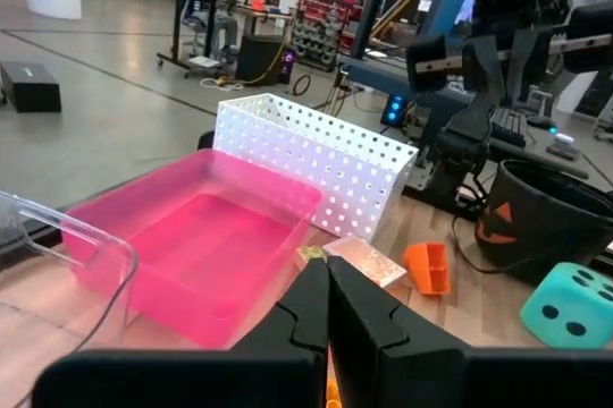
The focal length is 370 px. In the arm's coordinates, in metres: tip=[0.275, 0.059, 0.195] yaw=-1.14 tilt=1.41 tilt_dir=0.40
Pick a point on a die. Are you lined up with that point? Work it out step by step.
Die: at (578, 307)
Spot straight below the gripper: below the picture
Offset right in the picture ≈ 0.342 m
Offset up in the picture ≈ 0.210 m
Picture right, in the arm's axes = (cos(yaw), sin(yaw)) = (cos(-1.14), sin(-1.14)) = (0.418, -0.909)
Picture up, in the arm's axes = (-sin(yaw), cos(yaw)) = (0.909, 0.418)
Move = offset right · picture right + offset up · picture up = 0.342 · (0.418, -0.909) + 0.210 · (0.909, 0.418) = (0.334, -0.223) m
Goal = tip + move = (0.275, 0.059) + (0.334, -0.223) = (0.609, -0.164) m
Length of the move = √(0.334² + (-0.223)²) = 0.402 m
Lined up (within 0.02 m)? 0.402 ≥ 0.02, so no
